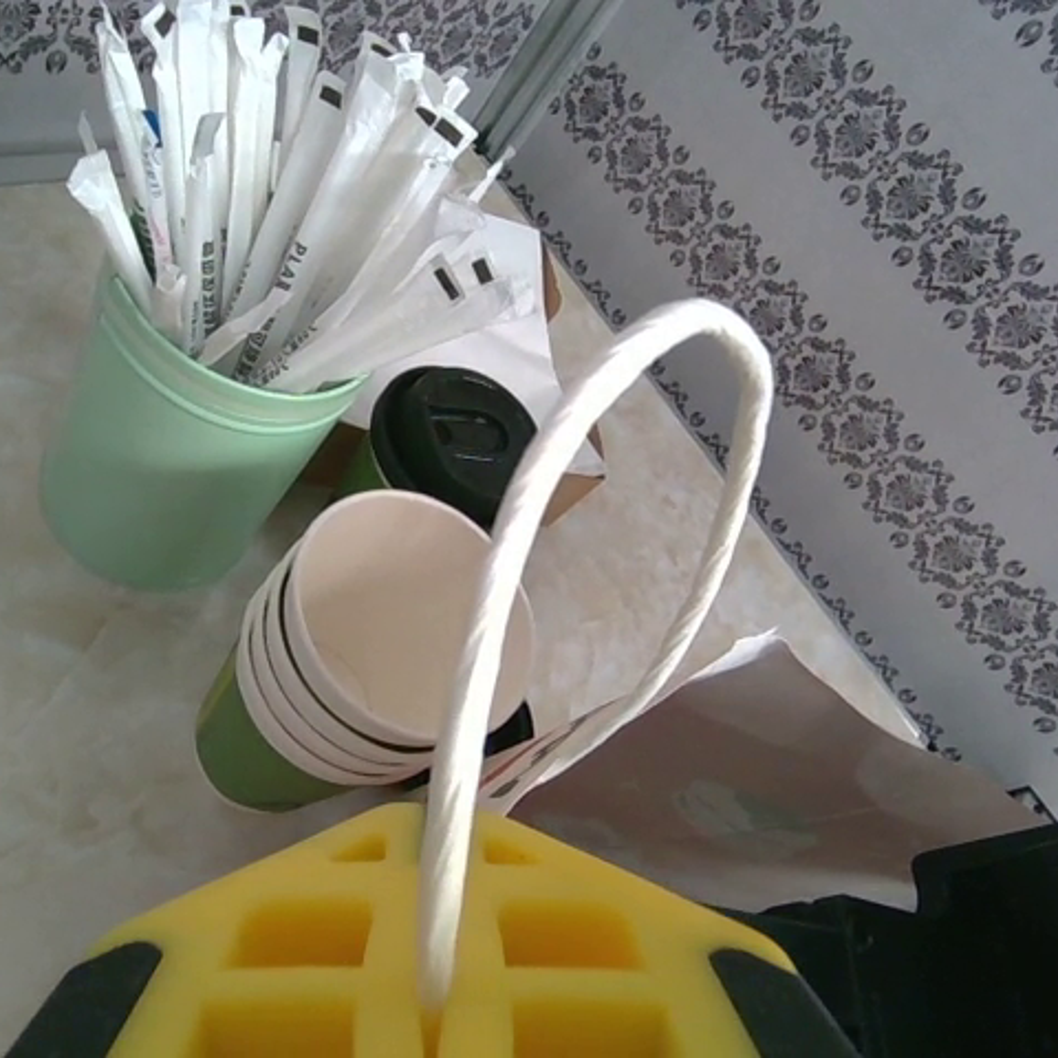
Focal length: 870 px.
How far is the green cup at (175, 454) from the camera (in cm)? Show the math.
True span: about 9.0 cm
Edge pixels: (66, 410), (278, 497)
Span in the image = sqrt((278 - 66)^2 + (497 - 410)^2) = 229 px
Depth = focal length * true span / span in the image = 870 * 9.0 / 229 = 34.2 cm
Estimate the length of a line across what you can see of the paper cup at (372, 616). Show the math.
True span: about 8.1 cm
Edge pixels: (344, 723), (405, 493)
Span in the image = sqrt((405 - 344)^2 + (723 - 493)^2) = 238 px
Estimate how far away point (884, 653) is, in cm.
74.1
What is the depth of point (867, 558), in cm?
72.4
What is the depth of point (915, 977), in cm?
15.7
